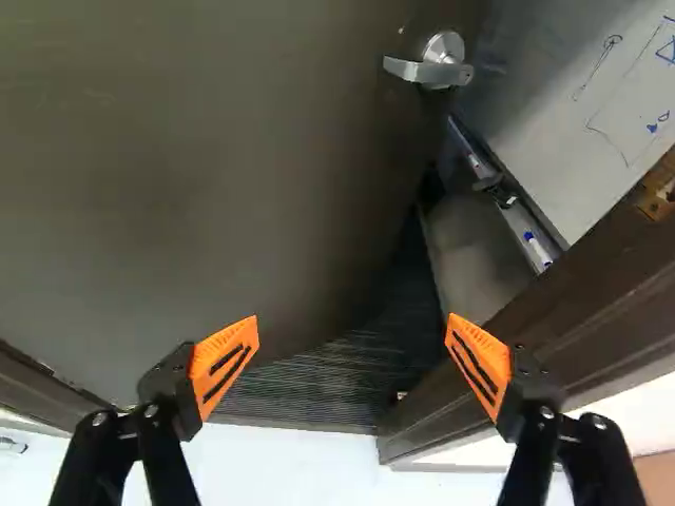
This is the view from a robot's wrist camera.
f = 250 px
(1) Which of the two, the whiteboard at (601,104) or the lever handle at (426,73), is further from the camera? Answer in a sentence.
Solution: Depth comparison of the whiteboard at (601,104) and the lever handle at (426,73): the farther is the whiteboard.
